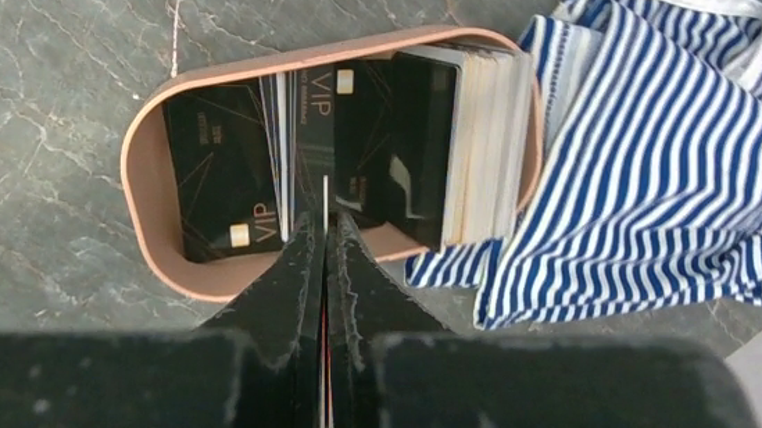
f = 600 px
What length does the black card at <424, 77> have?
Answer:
85 mm.
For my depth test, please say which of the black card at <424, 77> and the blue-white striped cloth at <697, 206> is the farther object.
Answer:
The blue-white striped cloth.
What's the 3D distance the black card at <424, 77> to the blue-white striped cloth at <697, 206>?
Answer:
166 mm.
